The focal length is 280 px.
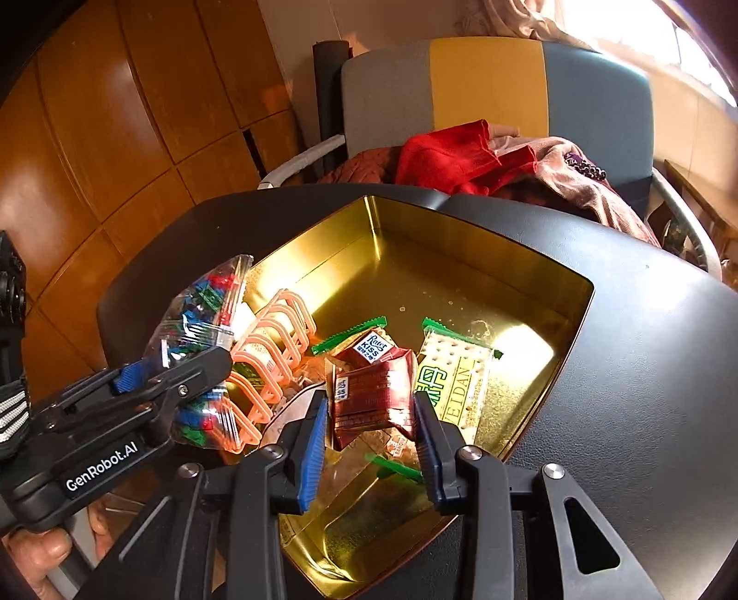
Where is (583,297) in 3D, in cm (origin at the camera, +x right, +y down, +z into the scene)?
(17.6, -2.2, 18.2)

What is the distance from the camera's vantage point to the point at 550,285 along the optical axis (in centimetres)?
20.8

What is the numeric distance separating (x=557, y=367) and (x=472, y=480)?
0.563 ft

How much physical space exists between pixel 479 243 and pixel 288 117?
4.898 feet

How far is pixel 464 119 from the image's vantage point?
68.9cm

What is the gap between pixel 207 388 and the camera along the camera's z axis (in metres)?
0.124

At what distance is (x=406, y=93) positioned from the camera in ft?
2.363

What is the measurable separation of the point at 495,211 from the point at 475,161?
0.879 ft

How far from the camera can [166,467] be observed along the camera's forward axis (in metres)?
0.202

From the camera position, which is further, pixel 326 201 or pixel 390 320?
pixel 326 201

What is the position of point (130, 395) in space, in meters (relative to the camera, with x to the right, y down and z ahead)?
(-0.094, 0.028, 0.081)

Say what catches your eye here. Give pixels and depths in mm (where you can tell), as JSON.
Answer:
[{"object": "small red-and-white chocolate packet", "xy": [369, 345], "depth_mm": 180}, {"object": "chair", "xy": [498, 92]}, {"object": "yellow cracker packet", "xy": [452, 383], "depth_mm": 157}, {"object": "gold tin box", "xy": [461, 244], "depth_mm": 270}, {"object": "red snack packet", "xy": [373, 397], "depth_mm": 105}, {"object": "orange plastic rack", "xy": [272, 351], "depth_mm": 187}]

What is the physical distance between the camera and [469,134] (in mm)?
628

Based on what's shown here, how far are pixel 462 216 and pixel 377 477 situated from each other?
0.338 m

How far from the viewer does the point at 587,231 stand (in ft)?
0.957

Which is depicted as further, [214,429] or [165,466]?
[165,466]

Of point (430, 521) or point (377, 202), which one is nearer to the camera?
point (430, 521)

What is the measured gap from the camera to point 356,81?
0.764 m
